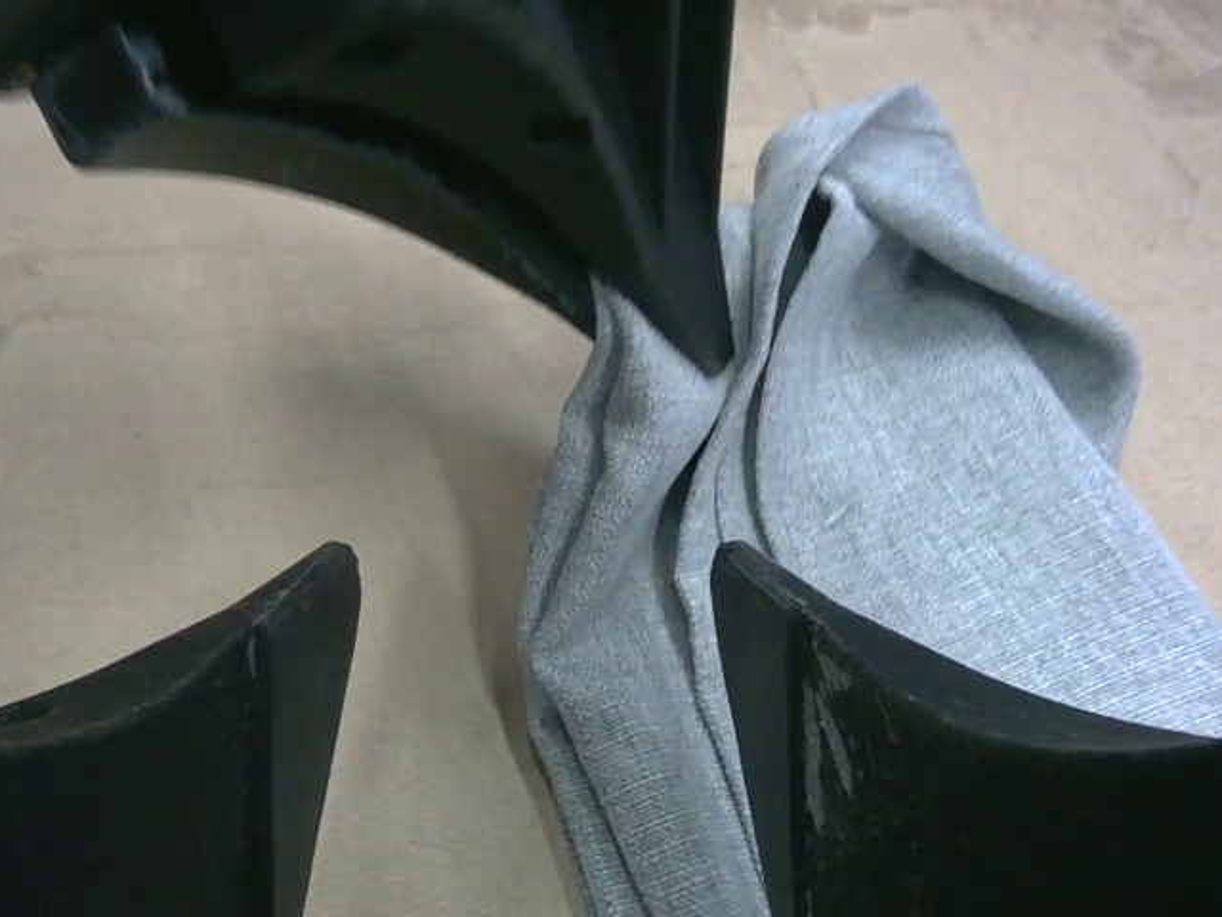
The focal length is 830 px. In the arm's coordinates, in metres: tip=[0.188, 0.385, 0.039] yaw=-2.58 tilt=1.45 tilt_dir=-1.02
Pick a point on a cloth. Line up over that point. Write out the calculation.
Cloth: at (894, 447)
Going straight down, the gripper lands at: (532, 579)
Offset right in the picture: about 0.083 m
Offset up in the picture: about 0.039 m
Picture right, in the arm's axes = (cos(yaw), sin(yaw)) = (cos(-2.58), sin(-2.58)) = (-0.846, -0.533)
Picture up, in the arm's axes = (-sin(yaw), cos(yaw)) = (0.533, -0.846)
Move = offset right * picture right + offset up * picture up = 0.083 * (-0.846, -0.533) + 0.039 * (0.533, -0.846) = (-0.049, -0.077) m
Goal = tip + move = (0.188, 0.385) + (-0.049, -0.077) = (0.139, 0.308) m
Distance to move = sqrt((-0.049)^2 + (-0.077)^2) = 0.091 m
Lined up before moving (within 0.02 m)? 0.091 >= 0.02, so no
